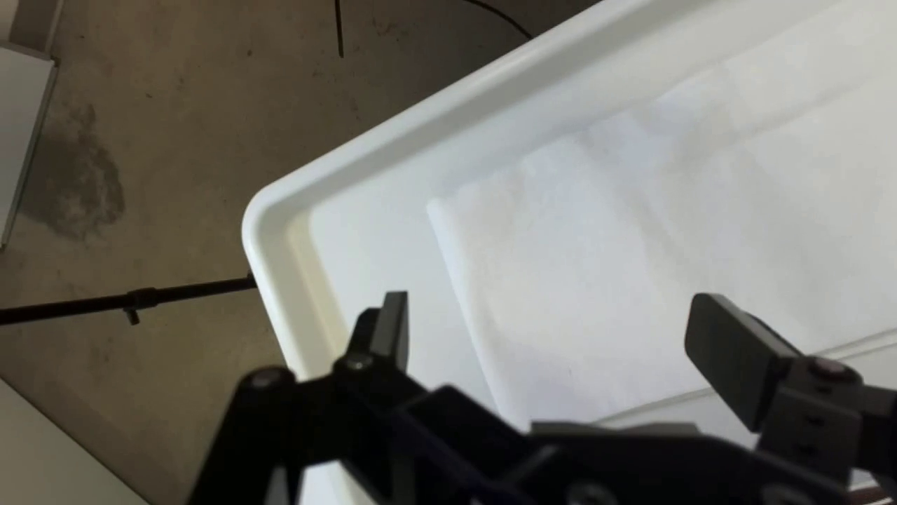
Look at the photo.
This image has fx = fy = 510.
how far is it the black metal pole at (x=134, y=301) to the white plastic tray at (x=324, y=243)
They're about 0.512 m apart.
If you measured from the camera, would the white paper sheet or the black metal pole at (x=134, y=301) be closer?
Going with the white paper sheet.
